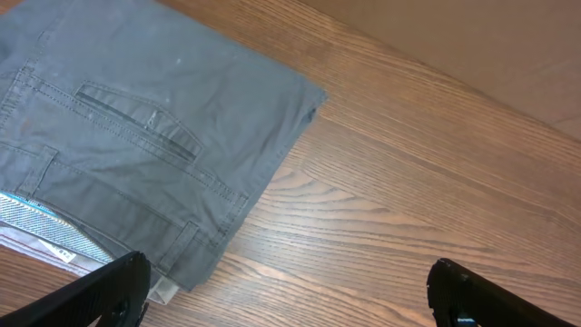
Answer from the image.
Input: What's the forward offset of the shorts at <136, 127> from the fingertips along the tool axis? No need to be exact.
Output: Around 21 cm.
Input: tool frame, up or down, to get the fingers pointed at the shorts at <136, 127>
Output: Down.
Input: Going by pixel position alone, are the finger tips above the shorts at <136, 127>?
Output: No.
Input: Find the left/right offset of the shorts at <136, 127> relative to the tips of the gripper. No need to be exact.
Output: Left 15 cm.
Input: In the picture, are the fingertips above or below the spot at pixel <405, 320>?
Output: Above.
